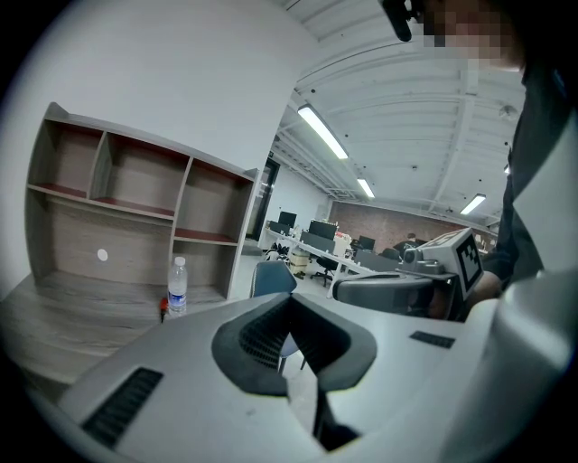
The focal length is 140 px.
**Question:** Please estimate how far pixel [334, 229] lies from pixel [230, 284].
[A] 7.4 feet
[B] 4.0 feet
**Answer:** A

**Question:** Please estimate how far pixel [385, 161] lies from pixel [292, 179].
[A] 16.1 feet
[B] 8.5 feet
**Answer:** B

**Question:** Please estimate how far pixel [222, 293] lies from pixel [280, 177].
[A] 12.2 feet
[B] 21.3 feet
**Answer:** A

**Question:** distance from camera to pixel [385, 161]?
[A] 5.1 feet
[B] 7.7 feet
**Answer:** B

